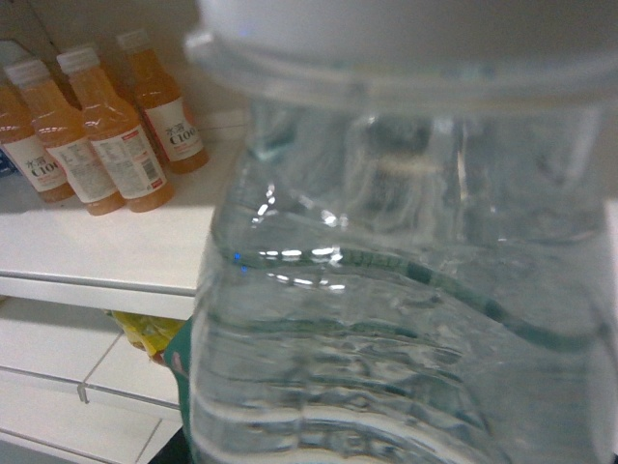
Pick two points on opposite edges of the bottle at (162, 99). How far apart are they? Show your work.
Physical span ≈ 5.7 cm
Edge pixels: (142, 109), (180, 92)
Apparent span = √((180 − 142)² + (109 − 92)²) = 42 px
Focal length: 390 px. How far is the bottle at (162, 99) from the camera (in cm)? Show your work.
Depth = focal length × physical span / apparent span = 390 × 5.7 / 42 = 52.9 cm
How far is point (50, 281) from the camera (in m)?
0.455
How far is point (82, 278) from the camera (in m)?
0.439
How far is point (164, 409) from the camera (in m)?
0.634
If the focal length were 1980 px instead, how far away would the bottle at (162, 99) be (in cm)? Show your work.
Depth = focal length × physical span / apparent span = 1980 × 5.7 / 42 = 268.7 cm
